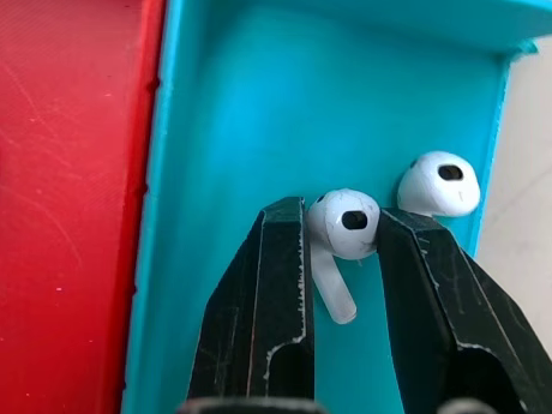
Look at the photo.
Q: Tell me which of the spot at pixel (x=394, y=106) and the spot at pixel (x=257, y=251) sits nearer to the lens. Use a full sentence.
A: Measured from the camera, the closer of the spot at pixel (x=394, y=106) and the spot at pixel (x=257, y=251) is the spot at pixel (x=257, y=251).
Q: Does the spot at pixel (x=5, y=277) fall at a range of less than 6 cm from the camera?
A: nope
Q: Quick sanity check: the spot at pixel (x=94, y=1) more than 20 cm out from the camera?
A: nope
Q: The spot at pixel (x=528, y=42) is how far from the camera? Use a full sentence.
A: The depth at the spot at pixel (x=528, y=42) is 10.3 cm.
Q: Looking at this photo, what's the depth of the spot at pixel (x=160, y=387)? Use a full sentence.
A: Judging by eye, the spot at pixel (x=160, y=387) is 11.1 cm from the camera.
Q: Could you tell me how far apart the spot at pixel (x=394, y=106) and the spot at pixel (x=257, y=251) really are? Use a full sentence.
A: The actual distance between the spot at pixel (x=394, y=106) and the spot at pixel (x=257, y=251) is close to 5.3 cm.
